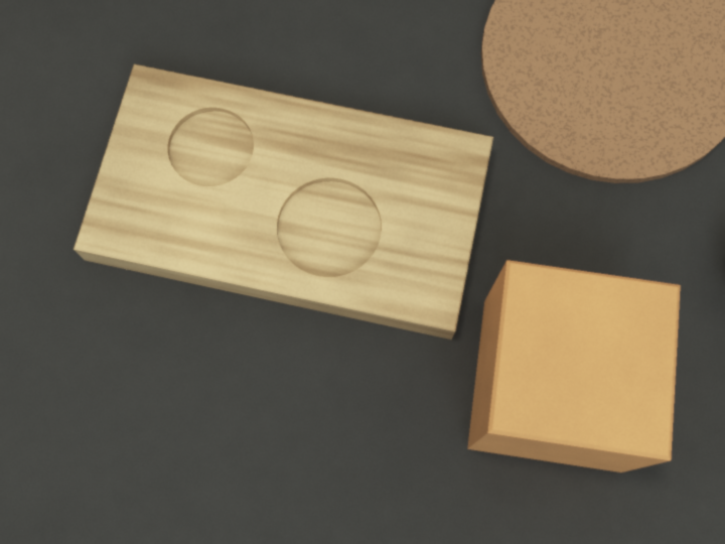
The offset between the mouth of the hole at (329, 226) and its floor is 0.3 centimeters.
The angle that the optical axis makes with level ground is 74°.
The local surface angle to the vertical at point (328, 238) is 90°.
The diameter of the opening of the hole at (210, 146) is 3.0 centimeters.
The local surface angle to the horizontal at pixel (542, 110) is 0°.
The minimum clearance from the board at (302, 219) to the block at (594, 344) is 0.9 centimeters.
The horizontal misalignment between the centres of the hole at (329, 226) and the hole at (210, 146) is 5.1 centimeters.
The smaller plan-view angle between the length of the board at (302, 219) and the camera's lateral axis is 12°.
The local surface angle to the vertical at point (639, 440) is 90°.
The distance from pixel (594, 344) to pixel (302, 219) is 11.0 centimeters.
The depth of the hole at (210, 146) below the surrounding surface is 0.3 centimeters.
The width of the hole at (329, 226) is 3.6 centimeters.
